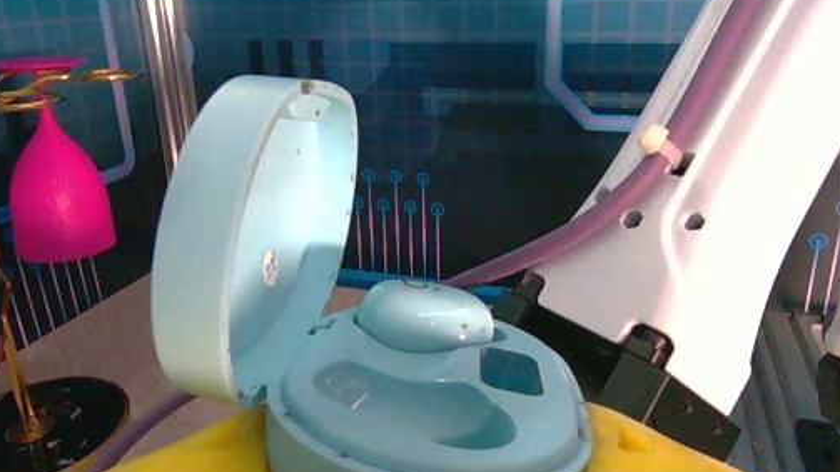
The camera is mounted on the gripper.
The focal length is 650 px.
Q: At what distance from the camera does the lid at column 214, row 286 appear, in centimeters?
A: 6.2
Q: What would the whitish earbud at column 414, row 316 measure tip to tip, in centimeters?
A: 1.9
